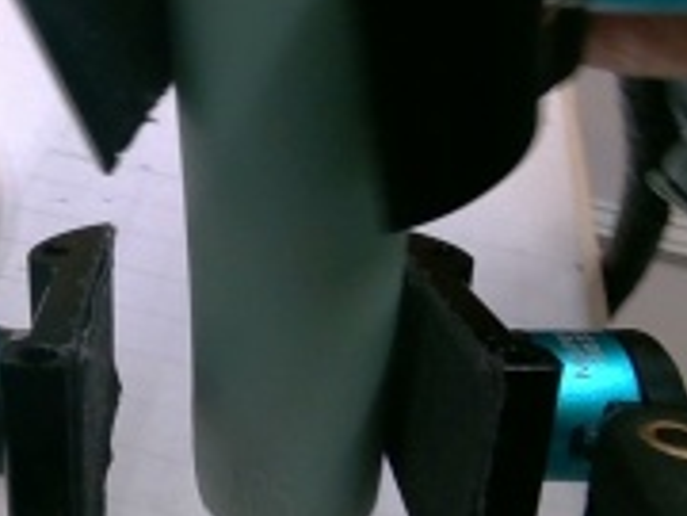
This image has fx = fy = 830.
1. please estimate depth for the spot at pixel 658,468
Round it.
About 3 in from the camera.
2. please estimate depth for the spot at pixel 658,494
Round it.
About 3 in from the camera.
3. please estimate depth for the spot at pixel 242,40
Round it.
About 3 in from the camera.
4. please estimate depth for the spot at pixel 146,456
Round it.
About 11 in from the camera.
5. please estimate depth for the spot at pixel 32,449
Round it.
About 3 in from the camera.
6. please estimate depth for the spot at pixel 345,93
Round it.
About 3 in from the camera.
